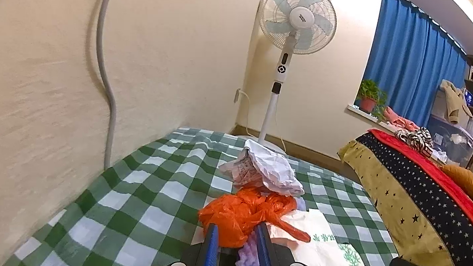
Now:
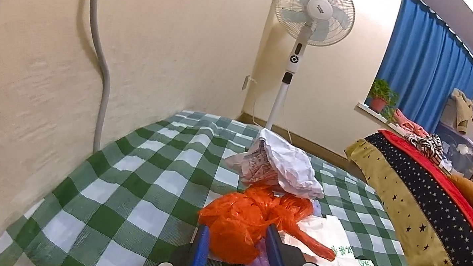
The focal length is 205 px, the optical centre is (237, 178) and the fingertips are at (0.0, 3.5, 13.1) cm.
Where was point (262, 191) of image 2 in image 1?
[250, 191]
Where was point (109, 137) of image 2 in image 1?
[117, 156]
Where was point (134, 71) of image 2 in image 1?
[136, 96]
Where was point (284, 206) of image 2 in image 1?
[269, 202]
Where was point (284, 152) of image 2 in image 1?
[266, 157]
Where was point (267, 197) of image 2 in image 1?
[254, 196]
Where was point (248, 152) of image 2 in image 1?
[237, 159]
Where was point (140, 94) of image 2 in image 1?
[142, 115]
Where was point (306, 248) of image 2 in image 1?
[287, 234]
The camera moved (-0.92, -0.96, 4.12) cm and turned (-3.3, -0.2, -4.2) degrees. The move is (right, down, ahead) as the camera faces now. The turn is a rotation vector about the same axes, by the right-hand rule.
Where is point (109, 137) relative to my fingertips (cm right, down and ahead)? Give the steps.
Same point in image 1: (117, 156)
Lens distortion: too large to triangulate
Depth: about 22.9 cm
Right of the camera: about -17.0 cm
Down from the camera: about -5.3 cm
From the fingertips = (right, down, depth) - fingertips = (-17.0, -5.3, 22.9) - (0.0, 3.5, 13.1) = (-17.0, -8.8, 9.8) cm
Would the fingertips close on that exact spot? no
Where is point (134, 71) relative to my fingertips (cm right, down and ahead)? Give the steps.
Same point in image 1: (136, 96)
Lens distortion: too large to triangulate
Depth: about 21.8 cm
Right of the camera: about -13.6 cm
Down from the camera: about -13.9 cm
From the fingertips = (right, down, depth) - fingertips = (-13.6, -13.9, 21.8) - (0.0, 3.5, 13.1) = (-13.6, -17.4, 8.7) cm
Would the fingertips close on that exact spot? no
